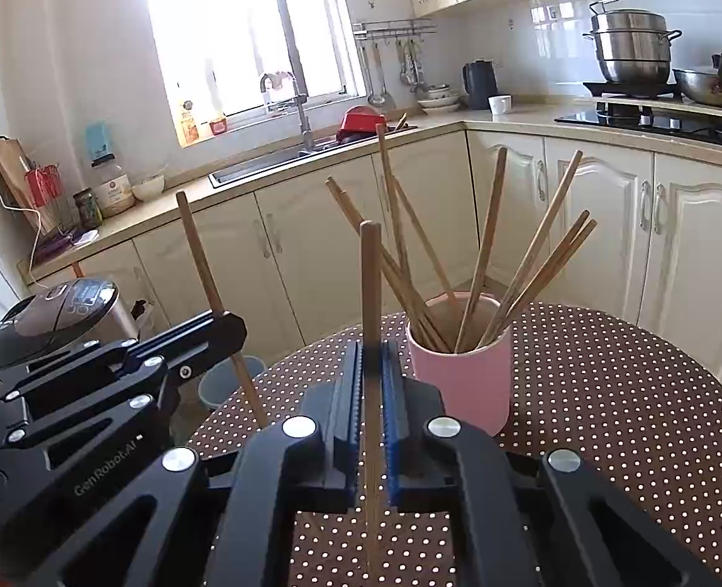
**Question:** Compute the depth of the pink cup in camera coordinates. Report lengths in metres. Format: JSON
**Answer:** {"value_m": 0.3}

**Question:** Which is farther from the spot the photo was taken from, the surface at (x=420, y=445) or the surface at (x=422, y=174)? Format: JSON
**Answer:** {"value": "surface at (x=422, y=174)"}

